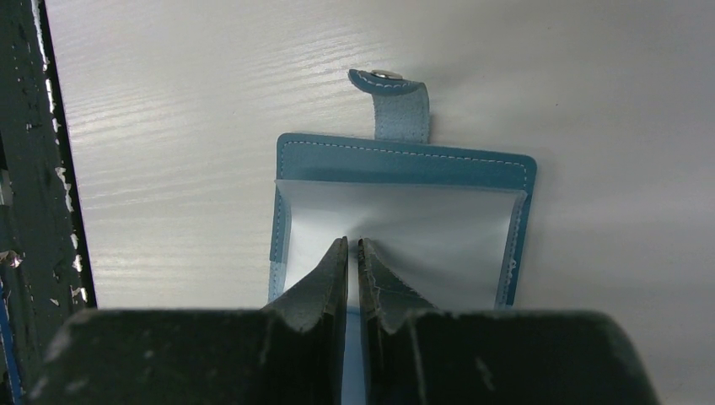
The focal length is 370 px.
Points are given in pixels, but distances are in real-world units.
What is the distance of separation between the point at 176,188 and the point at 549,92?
16.9 cm

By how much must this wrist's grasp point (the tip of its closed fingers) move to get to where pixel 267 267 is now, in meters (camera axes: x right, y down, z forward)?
(-0.040, 0.013, 0.021)

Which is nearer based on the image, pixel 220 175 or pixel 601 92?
pixel 601 92

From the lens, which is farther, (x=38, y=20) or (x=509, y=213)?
(x=38, y=20)

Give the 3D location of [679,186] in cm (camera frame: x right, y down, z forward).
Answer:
(11.5, -0.6, 12.9)

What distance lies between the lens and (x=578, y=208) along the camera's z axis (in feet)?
0.449

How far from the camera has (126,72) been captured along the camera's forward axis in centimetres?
17.8

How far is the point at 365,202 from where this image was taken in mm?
153

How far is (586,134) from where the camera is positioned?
0.439 feet

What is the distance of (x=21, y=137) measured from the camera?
197 millimetres

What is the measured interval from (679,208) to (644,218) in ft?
0.036

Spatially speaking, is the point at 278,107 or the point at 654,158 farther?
the point at 278,107

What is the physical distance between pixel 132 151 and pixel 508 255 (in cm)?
18.2

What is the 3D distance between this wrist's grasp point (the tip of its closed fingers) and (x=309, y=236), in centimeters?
2.3

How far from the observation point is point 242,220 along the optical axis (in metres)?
0.171

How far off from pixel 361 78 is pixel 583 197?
0.098 metres

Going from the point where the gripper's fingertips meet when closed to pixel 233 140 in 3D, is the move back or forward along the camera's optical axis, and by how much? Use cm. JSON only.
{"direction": "forward", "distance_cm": 1.9}

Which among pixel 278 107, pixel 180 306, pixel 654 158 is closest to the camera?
pixel 654 158

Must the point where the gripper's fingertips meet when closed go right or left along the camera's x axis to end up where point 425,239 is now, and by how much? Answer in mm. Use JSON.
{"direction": "right", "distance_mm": 30}

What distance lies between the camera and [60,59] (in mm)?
187

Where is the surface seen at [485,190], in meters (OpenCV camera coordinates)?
(0.050, -0.005, 0.140)

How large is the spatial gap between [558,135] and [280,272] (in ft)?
0.423

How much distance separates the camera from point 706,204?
5.01 inches

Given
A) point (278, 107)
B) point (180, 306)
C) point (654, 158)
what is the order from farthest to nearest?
point (180, 306), point (278, 107), point (654, 158)

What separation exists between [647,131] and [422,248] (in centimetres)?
9.1

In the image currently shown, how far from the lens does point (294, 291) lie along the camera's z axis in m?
0.091

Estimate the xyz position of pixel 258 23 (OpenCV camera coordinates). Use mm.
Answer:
(-43, -79, 159)
